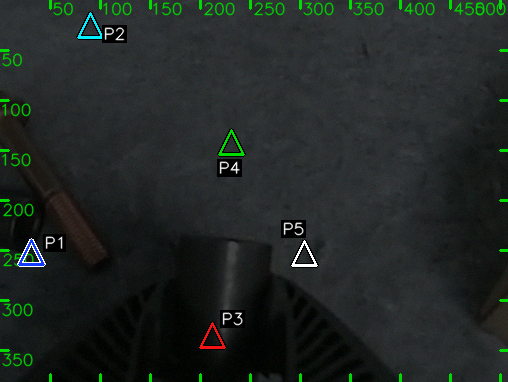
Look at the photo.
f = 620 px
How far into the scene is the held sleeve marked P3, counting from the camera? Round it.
12 centimetres

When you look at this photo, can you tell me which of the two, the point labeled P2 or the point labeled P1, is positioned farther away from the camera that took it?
the point labeled P2

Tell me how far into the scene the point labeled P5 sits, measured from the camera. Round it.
19 centimetres

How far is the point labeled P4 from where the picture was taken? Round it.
21 centimetres

